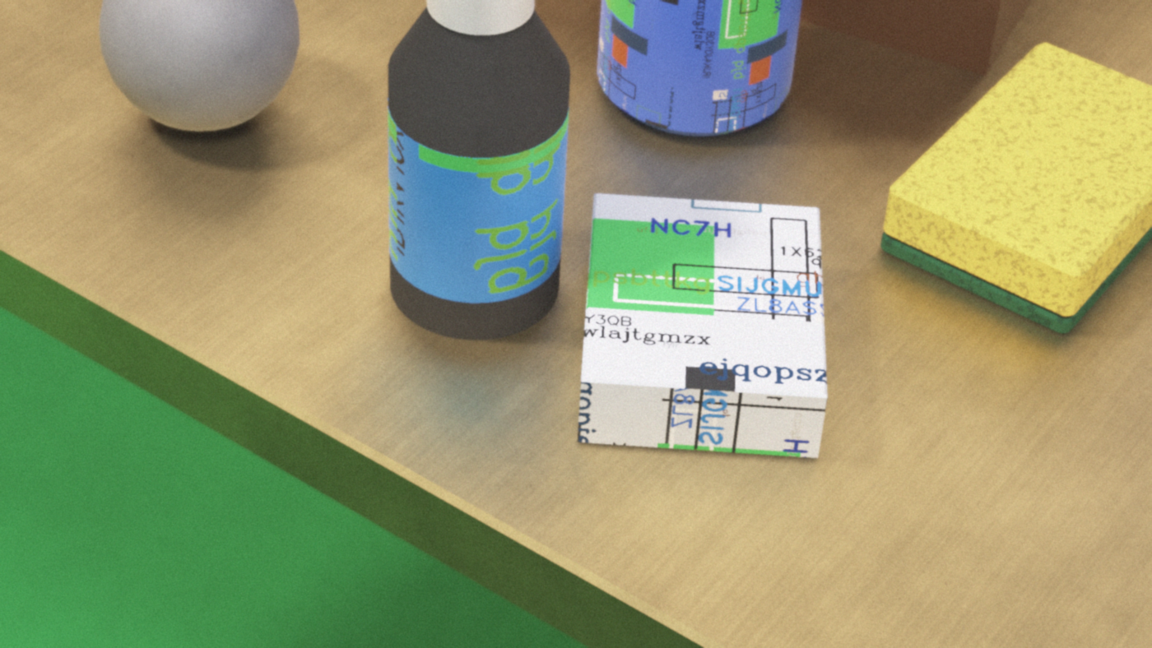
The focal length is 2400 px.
Which sits in front relative to the camera, the surface at (366, 165) or the surface at (722, 605)? Return JSON.
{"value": "surface at (722, 605)"}
What's the distance from my viewpoint to the box located at (703, 326) (m)? Return JSON.
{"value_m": 0.688}
depth of the sponge located at (1033, 190)
Measure in m. Return JSON.
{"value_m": 0.742}
Along the viewing direction, how far away is the surface at (513, 37) (m)? Return JSON.
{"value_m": 0.662}
What's the distance from my viewpoint to the surface at (471, 98) (m)? Return JSON.
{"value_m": 0.662}
I need to know if the surface at (1135, 209) is closer than 2m to the camera. Return JSON.
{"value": true}
Could you estimate how far the surface at (1133, 647) is from the camera (m)? Return JSON.
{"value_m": 0.639}
